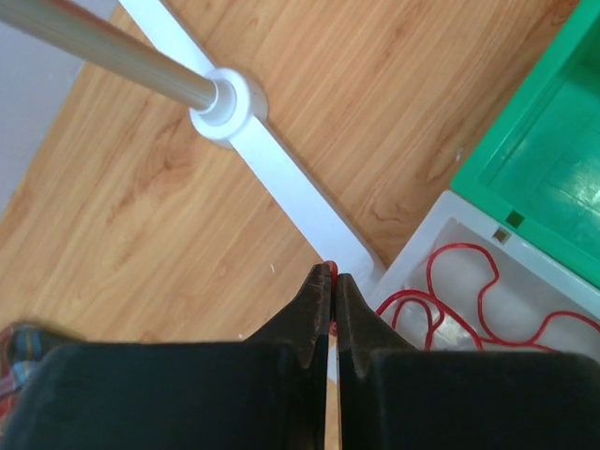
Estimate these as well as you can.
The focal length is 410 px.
> camera distance: point (36, 192) less than point (569, 217)? True or false?
false
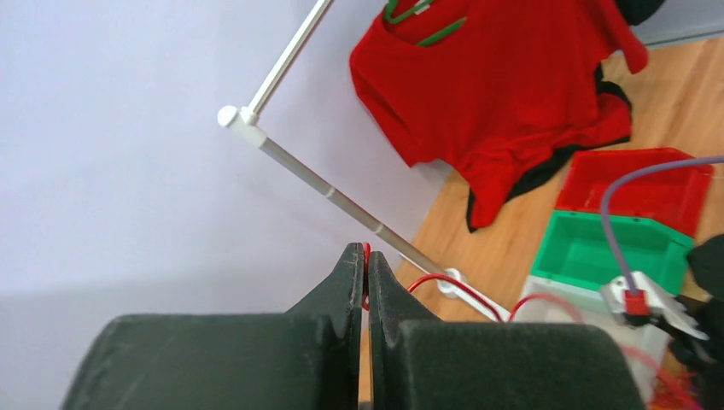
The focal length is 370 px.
> camera distance: point (505, 118) less than point (654, 355)? True or false?
false
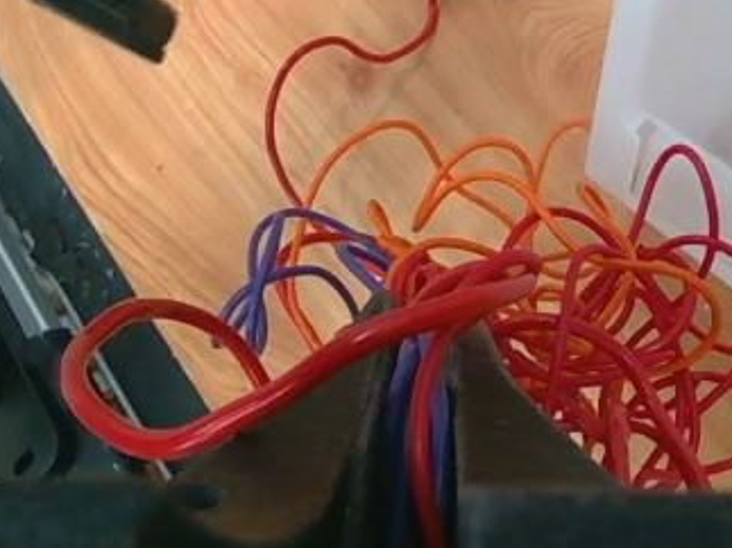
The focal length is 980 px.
> camera distance: point (696, 281) less than point (114, 173)? True or false?
true
